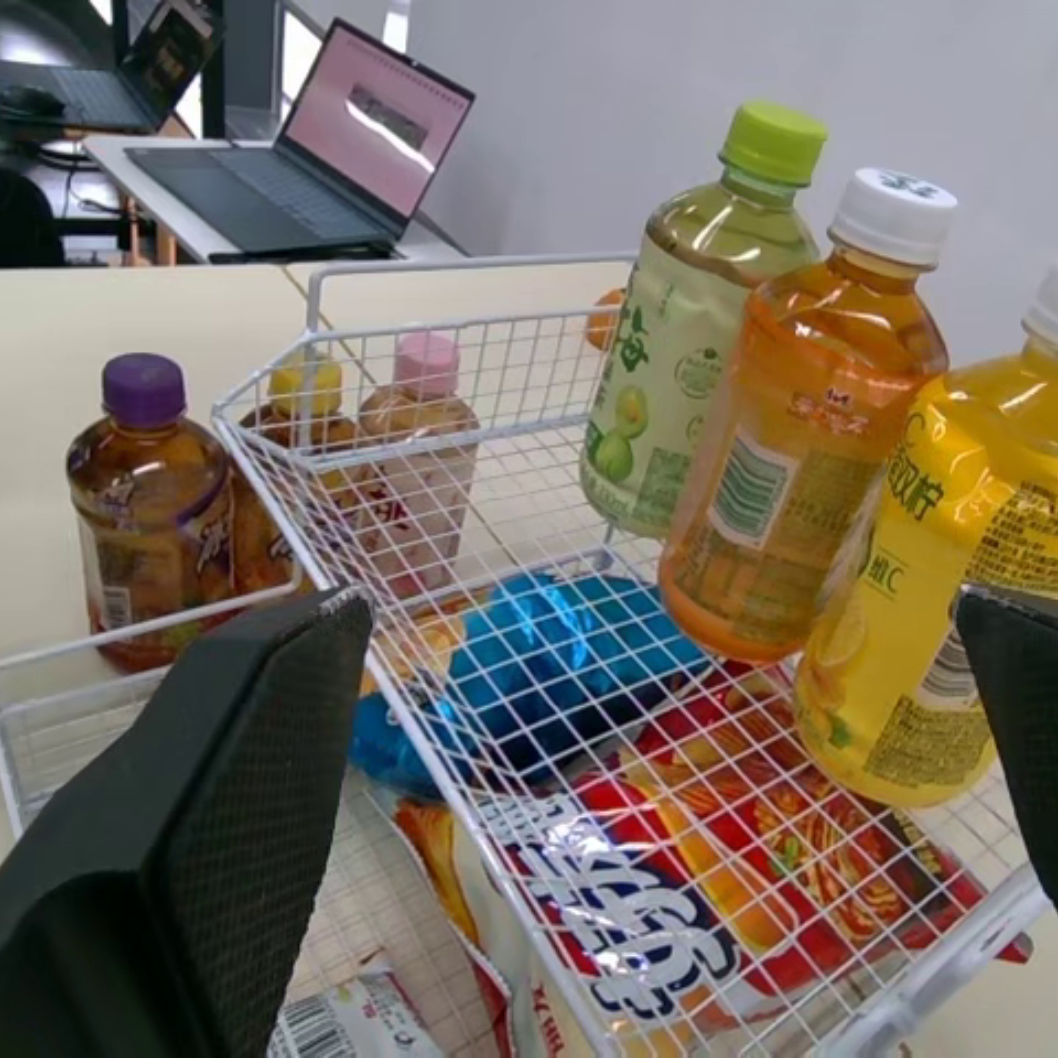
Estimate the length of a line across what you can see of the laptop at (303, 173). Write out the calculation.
Physical size ≈ 34.1 cm
Opposite edges: (215, 228), (451, 82)
Size in the image = √((451 − 215)² + (228 − 82)²) = 278 px
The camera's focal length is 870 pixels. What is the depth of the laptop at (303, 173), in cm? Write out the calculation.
Distance from the camera = focal length × physical size / size in the image = 870 × 34.1 / 278 = 106.7 cm
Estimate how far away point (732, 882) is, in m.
0.282
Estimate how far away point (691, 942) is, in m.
0.267
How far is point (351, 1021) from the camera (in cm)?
26.3
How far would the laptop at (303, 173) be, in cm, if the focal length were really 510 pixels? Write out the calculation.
Distance from the camera = focal length × physical size / size in the image = 510 × 34.1 / 278 = 62.6 cm
